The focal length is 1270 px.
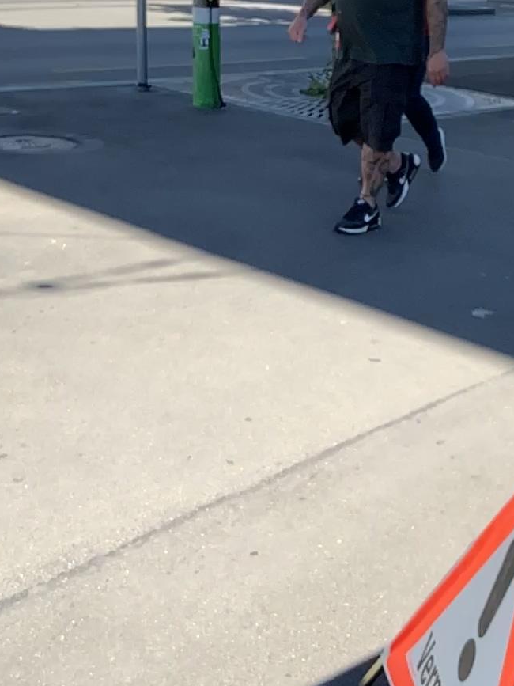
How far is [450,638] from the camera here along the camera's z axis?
1915 mm

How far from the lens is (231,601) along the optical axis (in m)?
2.65

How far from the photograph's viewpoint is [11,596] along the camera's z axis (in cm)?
264

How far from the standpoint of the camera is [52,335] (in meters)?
4.13

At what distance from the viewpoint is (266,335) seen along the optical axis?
420 cm

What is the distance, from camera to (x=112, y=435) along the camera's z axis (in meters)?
3.39

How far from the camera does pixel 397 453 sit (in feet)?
11.0

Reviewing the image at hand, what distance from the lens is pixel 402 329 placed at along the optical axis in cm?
434

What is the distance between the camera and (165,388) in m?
3.73
